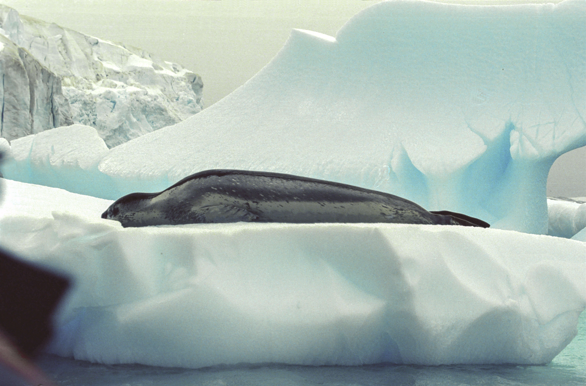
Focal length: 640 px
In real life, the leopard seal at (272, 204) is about 2.9m long.
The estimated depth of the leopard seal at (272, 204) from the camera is 4.9m.
